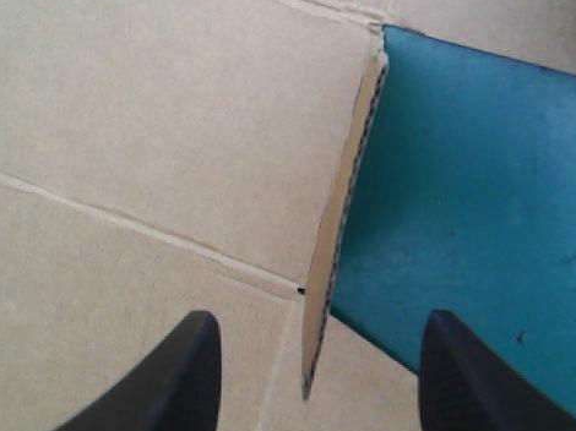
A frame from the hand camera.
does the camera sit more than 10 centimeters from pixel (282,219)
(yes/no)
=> yes
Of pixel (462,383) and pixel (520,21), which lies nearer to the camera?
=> Pixel (462,383) sits closer.
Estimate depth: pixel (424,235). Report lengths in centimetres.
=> Around 21.4 centimeters.
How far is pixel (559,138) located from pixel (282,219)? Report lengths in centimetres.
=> Estimated: 10.0 centimeters.
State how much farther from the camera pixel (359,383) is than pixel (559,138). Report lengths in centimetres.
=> I'd say 3.8 centimeters.
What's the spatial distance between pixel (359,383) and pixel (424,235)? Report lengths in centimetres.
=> About 6.3 centimeters.
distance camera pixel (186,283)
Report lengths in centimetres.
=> Estimated at 24.6 centimeters.
